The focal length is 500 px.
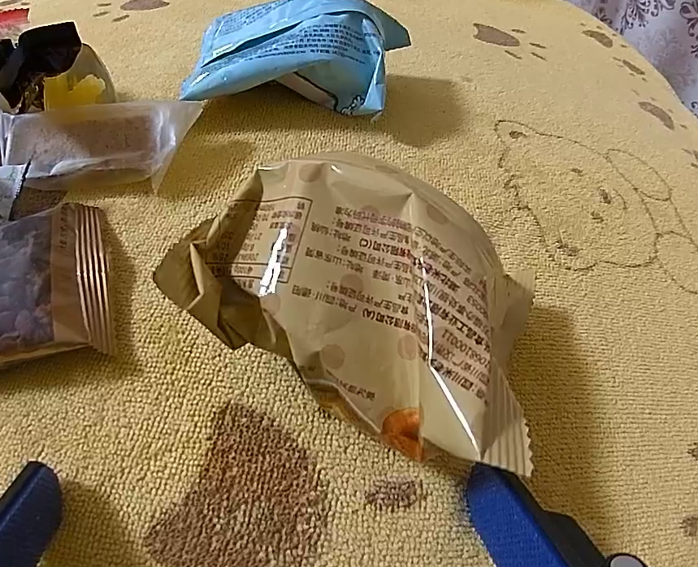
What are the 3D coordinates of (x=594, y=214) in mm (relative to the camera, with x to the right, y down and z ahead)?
(104, -30, 192)

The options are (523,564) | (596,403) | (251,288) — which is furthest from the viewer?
(596,403)

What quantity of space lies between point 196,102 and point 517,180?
5.18 inches

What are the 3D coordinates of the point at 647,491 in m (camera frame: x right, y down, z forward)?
(0.088, 0.055, 0.115)

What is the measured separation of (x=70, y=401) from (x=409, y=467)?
89mm

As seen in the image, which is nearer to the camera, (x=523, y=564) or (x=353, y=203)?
(x=523, y=564)

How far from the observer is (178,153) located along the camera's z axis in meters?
0.186

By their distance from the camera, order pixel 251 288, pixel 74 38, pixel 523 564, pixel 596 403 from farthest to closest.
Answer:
pixel 74 38
pixel 596 403
pixel 251 288
pixel 523 564

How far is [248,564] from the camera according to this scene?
0.095 metres

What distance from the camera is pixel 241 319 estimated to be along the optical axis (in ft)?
0.361

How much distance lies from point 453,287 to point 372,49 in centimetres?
13.4

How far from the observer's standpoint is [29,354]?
4.26 inches

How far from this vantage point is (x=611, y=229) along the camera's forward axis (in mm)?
188

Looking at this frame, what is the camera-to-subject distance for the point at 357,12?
0.191m

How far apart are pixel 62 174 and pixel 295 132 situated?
9.5 cm

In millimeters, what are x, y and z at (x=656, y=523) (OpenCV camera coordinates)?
(89, 63, 109)

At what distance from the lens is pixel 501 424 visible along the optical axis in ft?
0.309

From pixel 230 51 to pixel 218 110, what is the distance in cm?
2.8

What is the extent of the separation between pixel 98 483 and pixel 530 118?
0.811 feet

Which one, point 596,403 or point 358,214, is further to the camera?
point 596,403

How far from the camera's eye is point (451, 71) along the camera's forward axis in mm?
266

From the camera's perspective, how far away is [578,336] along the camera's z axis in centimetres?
14.8
